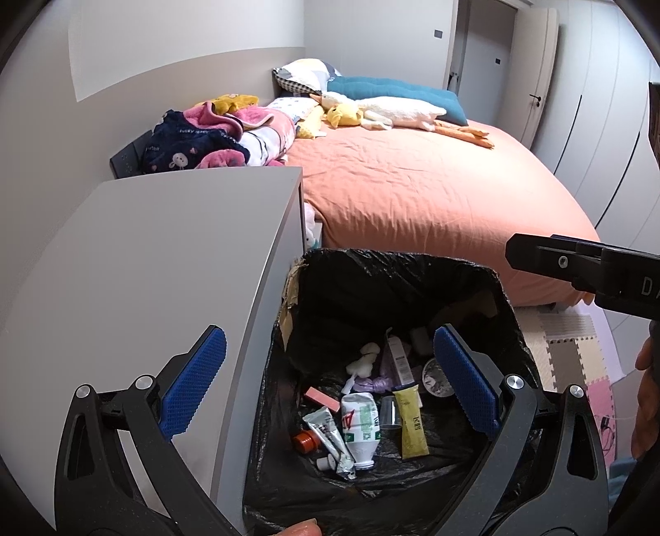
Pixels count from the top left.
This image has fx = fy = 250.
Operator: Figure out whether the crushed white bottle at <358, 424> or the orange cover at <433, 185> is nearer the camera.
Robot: crushed white bottle
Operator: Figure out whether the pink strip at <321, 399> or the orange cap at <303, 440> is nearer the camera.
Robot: orange cap
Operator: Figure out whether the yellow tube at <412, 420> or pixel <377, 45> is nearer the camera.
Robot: yellow tube at <412, 420>
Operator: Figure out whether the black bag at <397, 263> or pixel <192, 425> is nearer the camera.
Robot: pixel <192, 425>
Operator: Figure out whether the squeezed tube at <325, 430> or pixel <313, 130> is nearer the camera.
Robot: squeezed tube at <325, 430>
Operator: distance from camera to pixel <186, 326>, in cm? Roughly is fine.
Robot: 19
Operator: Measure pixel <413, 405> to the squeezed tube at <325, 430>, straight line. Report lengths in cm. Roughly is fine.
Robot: 16
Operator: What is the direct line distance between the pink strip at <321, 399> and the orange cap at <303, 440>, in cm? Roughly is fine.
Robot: 9
